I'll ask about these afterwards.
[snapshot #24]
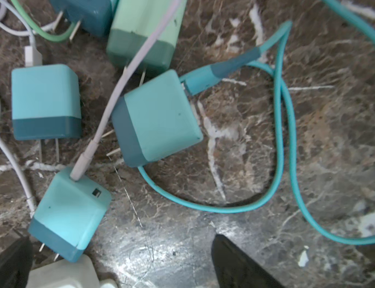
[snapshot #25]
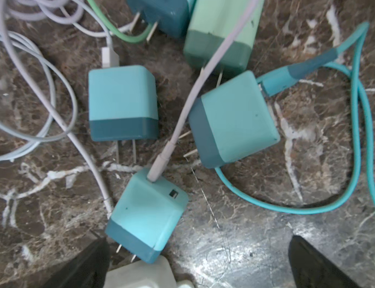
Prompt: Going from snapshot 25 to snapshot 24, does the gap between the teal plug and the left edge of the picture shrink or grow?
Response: shrink

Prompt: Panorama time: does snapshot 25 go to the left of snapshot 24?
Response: yes

